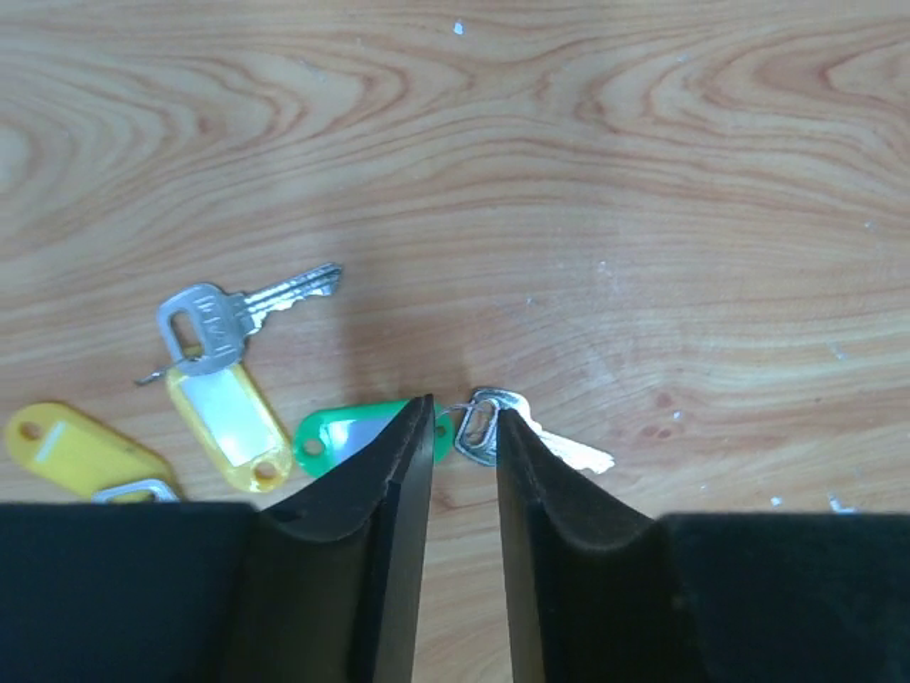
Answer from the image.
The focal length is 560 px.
Need depth of the yellow-tagged key at (54, 441) from the camera.
A. 16.0 cm
B. 8.1 cm
C. 11.4 cm
A
How far forward is the silver key at (485, 444), measured from the fingertips along where the gripper points?
0.8 cm
If I wanted my jaws lined up with the silver key at (485, 444), how far would I slide sideways?
right: 0.7 cm
how much distance between gripper fingers and the green plastic tag
A. 4.4 cm
B. 6.2 cm
C. 8.8 cm
A
Measure the sideways offset of the yellow-tagged key at (54, 441) from the jaws.
A. left: 11.8 cm
B. right: 11.8 cm
A
